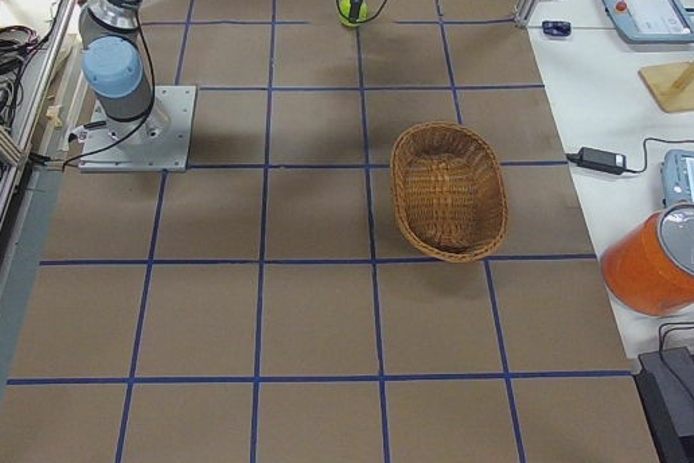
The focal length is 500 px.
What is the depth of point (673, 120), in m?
1.337
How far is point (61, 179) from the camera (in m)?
1.172
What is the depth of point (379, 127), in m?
1.236
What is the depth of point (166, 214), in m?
1.121
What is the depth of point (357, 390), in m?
0.933
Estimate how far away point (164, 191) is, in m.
1.150
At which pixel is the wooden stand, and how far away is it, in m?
(686, 85), 1.363 m
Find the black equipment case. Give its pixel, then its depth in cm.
(693, 404), 90.2 cm
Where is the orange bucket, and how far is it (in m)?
(679, 256), 0.920 m
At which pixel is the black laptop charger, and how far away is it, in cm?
(611, 162), 124.7 cm
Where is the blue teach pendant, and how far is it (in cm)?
(642, 10), 151.5 cm
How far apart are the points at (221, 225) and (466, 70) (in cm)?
76.2
